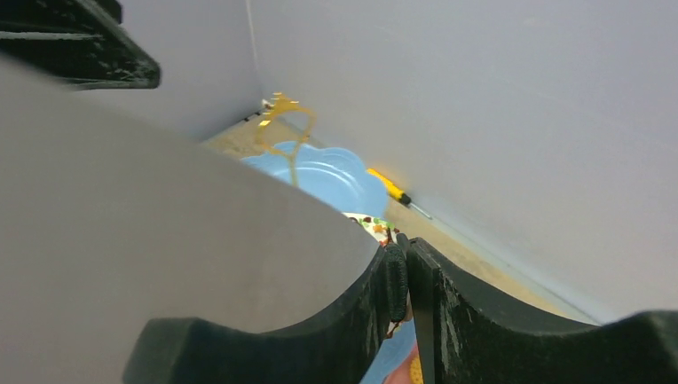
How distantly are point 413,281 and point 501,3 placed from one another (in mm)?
377

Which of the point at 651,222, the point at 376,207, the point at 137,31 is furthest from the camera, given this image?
the point at 137,31

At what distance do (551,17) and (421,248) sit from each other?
35.3 centimetres

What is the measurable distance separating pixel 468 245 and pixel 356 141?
260 millimetres

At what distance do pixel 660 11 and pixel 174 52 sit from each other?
63.7 centimetres

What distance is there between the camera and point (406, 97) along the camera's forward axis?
553mm

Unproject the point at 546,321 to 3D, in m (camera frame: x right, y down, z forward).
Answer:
(0.037, 0.023, 0.067)

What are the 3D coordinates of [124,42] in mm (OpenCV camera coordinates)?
(-98, -69, 179)

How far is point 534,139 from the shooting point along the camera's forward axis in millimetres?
442

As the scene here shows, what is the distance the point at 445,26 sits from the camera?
0.451 m

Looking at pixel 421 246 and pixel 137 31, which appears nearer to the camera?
pixel 421 246

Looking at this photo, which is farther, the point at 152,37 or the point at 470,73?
the point at 152,37

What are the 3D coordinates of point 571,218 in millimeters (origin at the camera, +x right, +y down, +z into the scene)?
(280, 32, 456)

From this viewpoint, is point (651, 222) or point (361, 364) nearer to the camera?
point (361, 364)

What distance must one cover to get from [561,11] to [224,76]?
1.884 ft

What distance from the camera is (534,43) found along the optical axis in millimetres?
390

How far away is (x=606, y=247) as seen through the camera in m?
0.442

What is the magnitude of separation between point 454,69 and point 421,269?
1.361ft

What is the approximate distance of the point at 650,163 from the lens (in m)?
0.366

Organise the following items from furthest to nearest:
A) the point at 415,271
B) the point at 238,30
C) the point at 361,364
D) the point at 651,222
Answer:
the point at 238,30
the point at 651,222
the point at 415,271
the point at 361,364

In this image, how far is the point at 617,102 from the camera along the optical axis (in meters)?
0.361

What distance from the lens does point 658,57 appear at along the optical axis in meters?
0.323

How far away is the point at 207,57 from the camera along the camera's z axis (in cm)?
69.4
